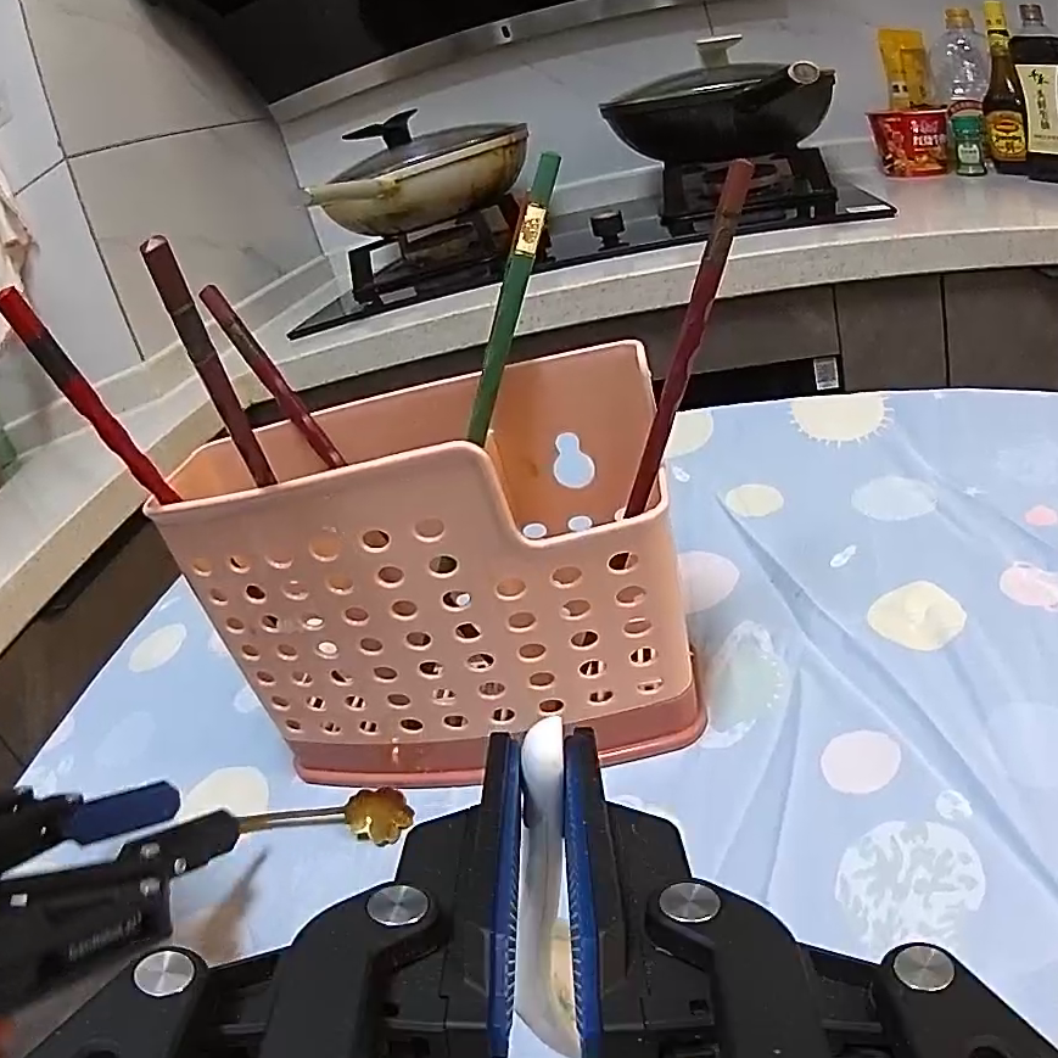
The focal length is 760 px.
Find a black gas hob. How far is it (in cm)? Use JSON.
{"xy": [462, 256], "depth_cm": 96.5}
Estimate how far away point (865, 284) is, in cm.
66.8
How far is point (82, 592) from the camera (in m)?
0.587
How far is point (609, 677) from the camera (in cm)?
27.2
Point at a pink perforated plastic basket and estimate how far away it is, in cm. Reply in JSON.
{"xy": [387, 602], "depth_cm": 25.4}
